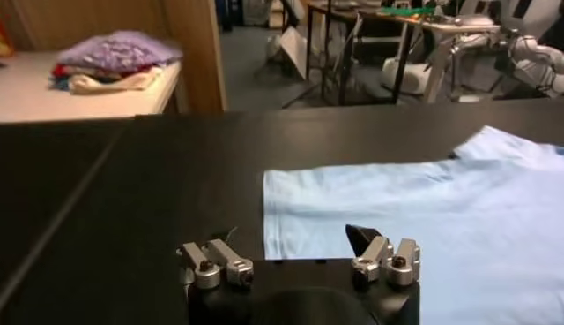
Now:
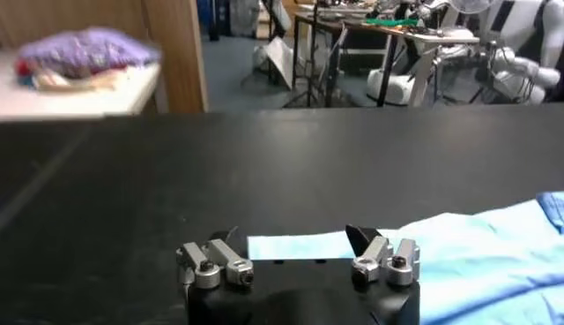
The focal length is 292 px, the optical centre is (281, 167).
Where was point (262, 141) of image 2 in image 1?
[280, 141]
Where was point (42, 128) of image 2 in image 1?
[82, 130]
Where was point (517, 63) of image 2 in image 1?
[540, 51]
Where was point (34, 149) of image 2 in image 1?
[78, 150]
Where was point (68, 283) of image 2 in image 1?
[123, 268]
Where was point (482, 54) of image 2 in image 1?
[502, 43]
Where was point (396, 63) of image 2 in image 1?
[412, 51]
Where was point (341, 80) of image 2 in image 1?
[355, 70]
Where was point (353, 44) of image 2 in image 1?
[368, 32]
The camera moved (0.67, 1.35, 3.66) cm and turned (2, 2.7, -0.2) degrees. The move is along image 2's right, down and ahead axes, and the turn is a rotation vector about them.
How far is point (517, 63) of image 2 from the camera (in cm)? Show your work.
Match in image 1: (540, 51)
Lens distortion: small
Corrected for the turn = (540, 51) rotated by (-2, -2.7, 0.2) degrees = (514, 68)
Disparity in y = 68 - 63 = 5 px, too small to triangulate
Estimated depth ≈ 144.7 cm
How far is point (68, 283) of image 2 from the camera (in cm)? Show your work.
Match in image 1: (123, 268)
Lens distortion: small
Corrected for the turn = (123, 268) rotated by (-2, -2.7, 0.2) degrees = (102, 282)
Disparity in x = 102 - 68 = 34 px
Pixels from centre = 102 - 281 = -179 px
Depth = (focal length · move right - pixels from centre · move ahead) / disparity = (292 · 0.67 - (-179) · 3.66) / 34 = (195.64 - (-655.14)) / 34 = 850.78 / 34 = 25.0 cm
